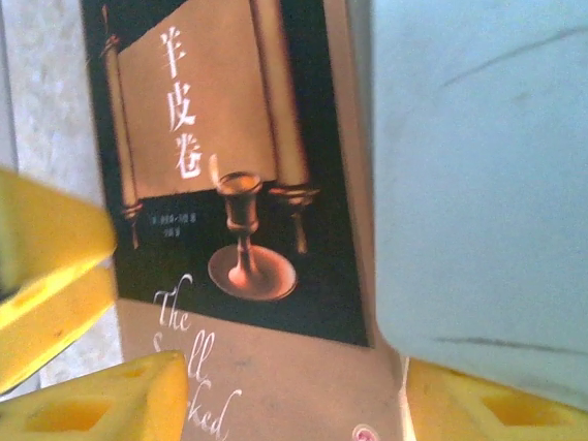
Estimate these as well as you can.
Q1. Please tell me the depth of the surface at <164, 214> as seen from the camera. (in inches) Leave out the unit.
A1. 5.8

Q2. For this photo, is the surface at <174, 273> or the surface at <316, 314> closer to the camera?
A2. surface at <316, 314>

Q3. Estimate how far from the lens the surface at <270, 172> is. (in inches) Leave out the unit.
A3. 4.3

Q4. What's the length of the vector from the surface at <196, 364> to the surface at <117, 6>? (in inches) Leave out the unit.
A4. 5.4

Q5. depth of the surface at <117, 6>
(in inches) Leave out the unit.
A5. 6.1

